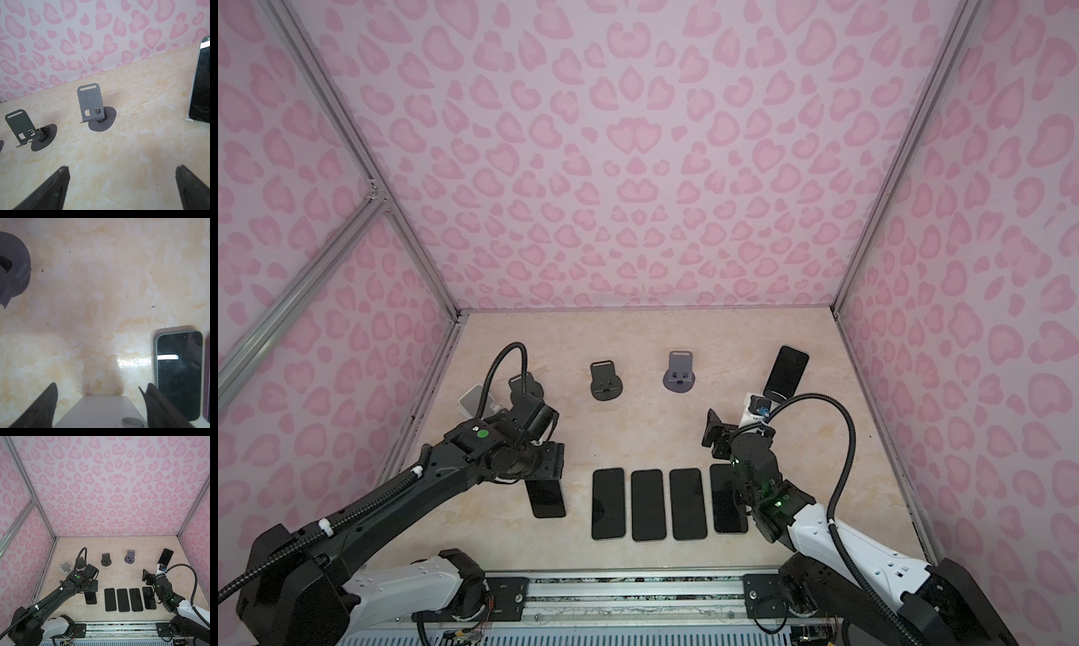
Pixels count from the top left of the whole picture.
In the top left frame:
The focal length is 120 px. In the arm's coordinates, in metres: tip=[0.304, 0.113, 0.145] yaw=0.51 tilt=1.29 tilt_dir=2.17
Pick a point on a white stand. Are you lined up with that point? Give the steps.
White stand: pixel (189, 120)
Going straight down, the gripper lands at: (147, 203)
Gap right in the picture: about 0.110 m
Gap up in the picture: about 0.122 m
Picture right, in the arm's axes = (cos(yaw), sin(yaw)) = (cos(0.51), sin(0.51)) = (0.873, 0.488)
Picture up, in the arm's axes = (-sin(yaw), cos(yaw)) = (-0.488, 0.873)
Move = gap right * picture right + gap up * picture up = 0.110 * (0.873, 0.488) + 0.122 * (-0.488, 0.873) = (0.036, 0.160) m
New position = tip + move = (0.304, 0.113) + (0.036, 0.160) = (0.340, 0.273) m
Distance to move = sqrt(0.036^2 + 0.160^2) = 0.164 m
Lined up (within 0.02 m)? 0.164 >= 0.02, so no
